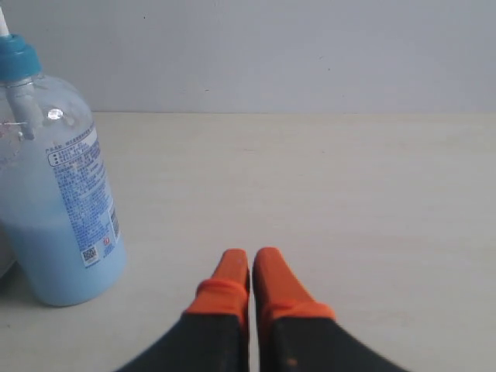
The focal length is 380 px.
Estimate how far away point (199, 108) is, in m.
0.68
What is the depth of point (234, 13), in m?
0.58
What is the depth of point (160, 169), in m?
0.52
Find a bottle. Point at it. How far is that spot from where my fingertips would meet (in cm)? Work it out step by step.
Where the fingertips would meet: pixel (251, 278), depth ≈ 12.0 cm
Bottle: pixel (58, 208), depth ≈ 28.5 cm
Forward = object depth − fingertip depth = 28.5 − 12.0 = 16.5 cm
Right of the fingertips ≈ -14.1 cm
Down from the fingertips ≈ -0.6 cm
Total distance = √(forward² + right² + down²) = √(16.5² + (-14.1)² + (-0.6)²) = 21.7 cm
